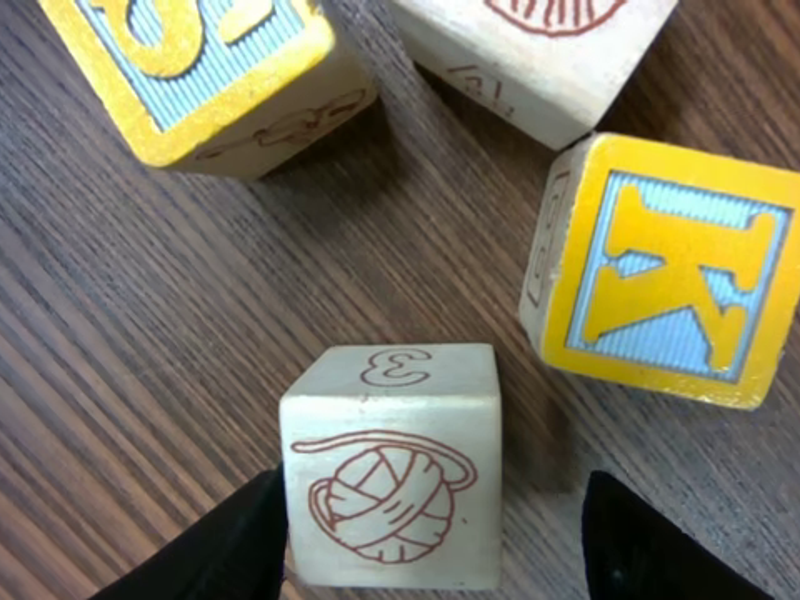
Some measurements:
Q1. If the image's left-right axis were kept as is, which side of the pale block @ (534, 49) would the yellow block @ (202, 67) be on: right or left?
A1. left

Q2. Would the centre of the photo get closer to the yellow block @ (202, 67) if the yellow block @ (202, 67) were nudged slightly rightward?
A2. yes

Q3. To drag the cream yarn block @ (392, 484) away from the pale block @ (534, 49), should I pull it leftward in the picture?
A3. yes

